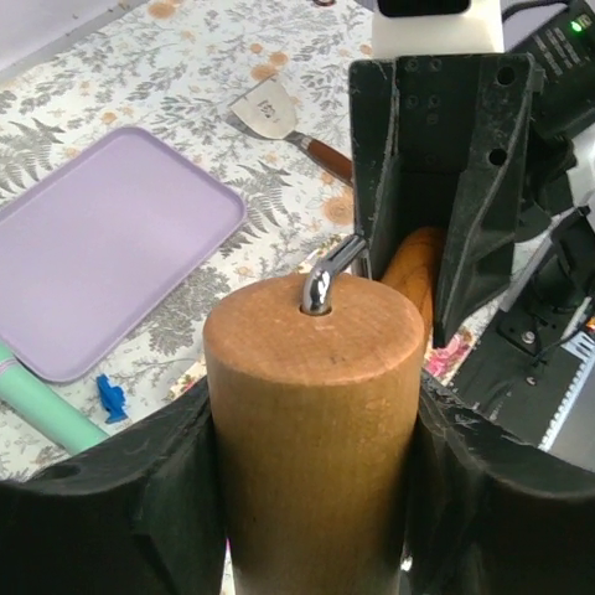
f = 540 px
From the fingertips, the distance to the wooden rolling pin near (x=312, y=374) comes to 67 millimetres.
